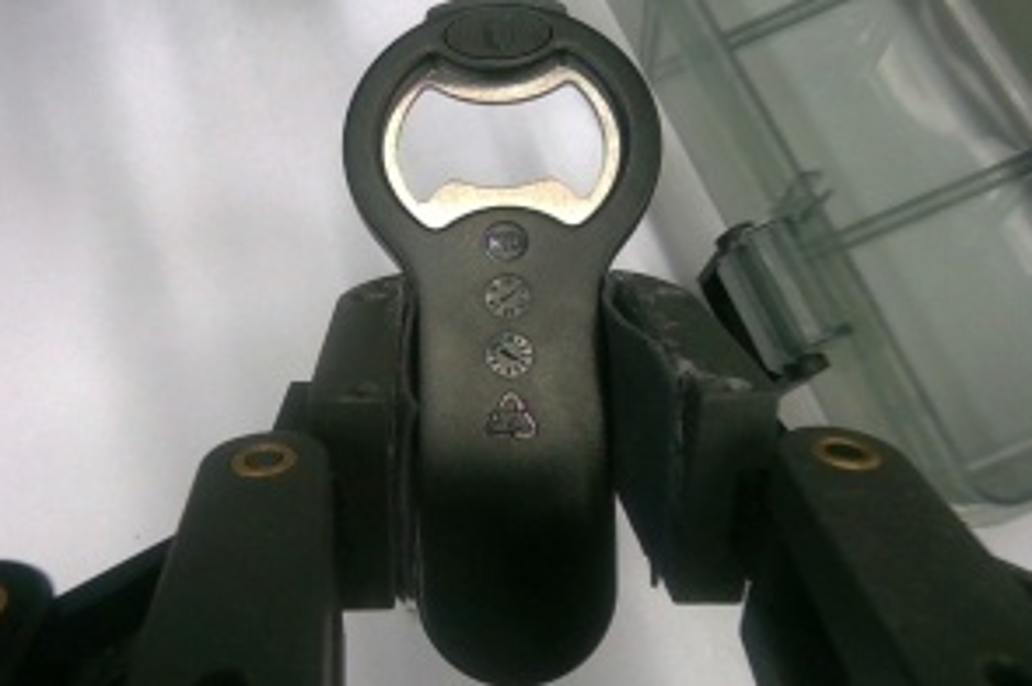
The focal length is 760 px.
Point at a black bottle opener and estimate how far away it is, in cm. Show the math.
Pixel: (502, 253)
Opposite edges: (479, 1), (583, 658)
Size in pixels = √((583 - 479)² + (658 - 1)²) = 665 px
True size ≈ 8.5 cm
Depth = focal length × true size / size in pixels = 760 × 8.5 / 665 = 9.7 cm
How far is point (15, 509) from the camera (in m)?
0.16
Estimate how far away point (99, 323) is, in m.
0.17
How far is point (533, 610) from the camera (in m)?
0.09
